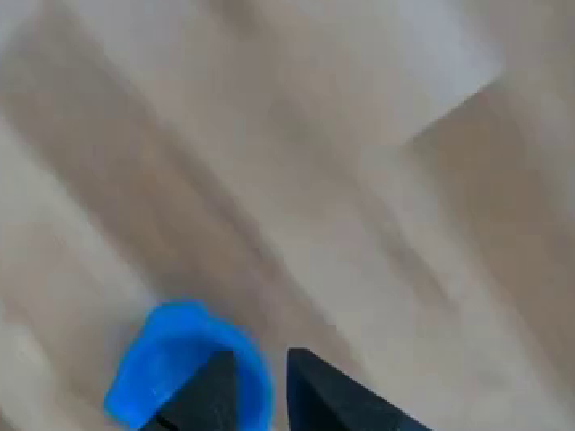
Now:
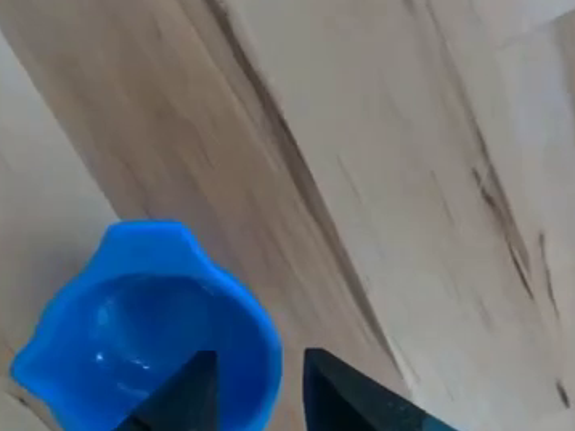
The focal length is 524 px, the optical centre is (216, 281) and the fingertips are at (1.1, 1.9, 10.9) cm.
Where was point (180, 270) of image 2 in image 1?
[202, 329]
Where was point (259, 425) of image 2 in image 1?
out of view
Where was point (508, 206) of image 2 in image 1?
[412, 258]
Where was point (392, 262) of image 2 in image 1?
[344, 304]
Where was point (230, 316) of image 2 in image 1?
[235, 356]
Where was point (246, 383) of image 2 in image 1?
[249, 406]
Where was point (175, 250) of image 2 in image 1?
[198, 316]
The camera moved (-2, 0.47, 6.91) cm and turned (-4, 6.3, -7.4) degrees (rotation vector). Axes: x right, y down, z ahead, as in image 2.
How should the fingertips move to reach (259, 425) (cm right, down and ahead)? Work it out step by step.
Same point in image 1: out of view, so can't triangulate
Depth: about 12.4 cm
Right of the camera = (x - centre x) * depth / focal length = (259 - 216) * 12.4 / 524 = 1.0 cm
Down from the camera = (y - centre y) * depth / focal length = (425 - 281) * 12.4 / 524 = 3.4 cm
From the fingertips = (right, down, depth) - fingertips = (1.0, 3.4, 12.4) - (1.1, 1.9, 10.9) = (-0.1, 1.5, 1.5) cm
Between the fingers? no
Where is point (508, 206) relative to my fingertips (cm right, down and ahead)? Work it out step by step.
Same point in image 1: (412, 258)
Lens distortion: small
Corrected for the turn = (412, 258) rotated by (4, -6.3, 7.4) degrees = (353, 244)
Parallax in x = 353 - 508 = -155 px
Pixels from centre = 353 - 216 = 137 px
Depth = (focal length * move right - pixels from centre * move ahead) / parallax = (524 * (-2) - 137 * 6.91) / (-155) = (-1048 - 946.67) / (-155) = -1994.67 / (-155) = 12.9 cm
Right of the camera = (x - centre x) * depth / focal length = (508 - 216) * 12.9 / 524 = 7.2 cm
Down from the camera = (y - centre y) * depth / focal length = (206 - 281) * 12.9 / 524 = -1.8 cm
From the fingertips = (right, down, depth) - fingertips = (7.2, -1.8, 12.9) - (1.1, 1.9, 10.9) = (6.1, -3.7, 2.0) cm
Between the fingers? no
